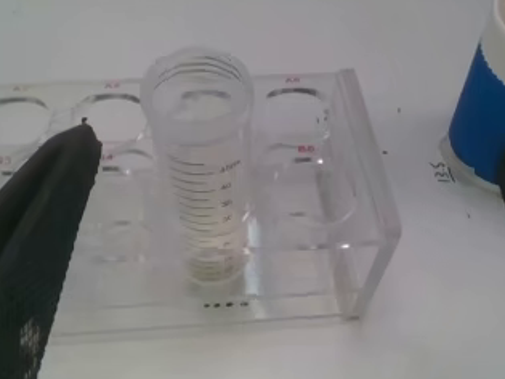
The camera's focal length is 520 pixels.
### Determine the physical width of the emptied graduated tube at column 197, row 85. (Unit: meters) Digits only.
0.026

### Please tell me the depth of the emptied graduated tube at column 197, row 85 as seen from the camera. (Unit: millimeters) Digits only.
142

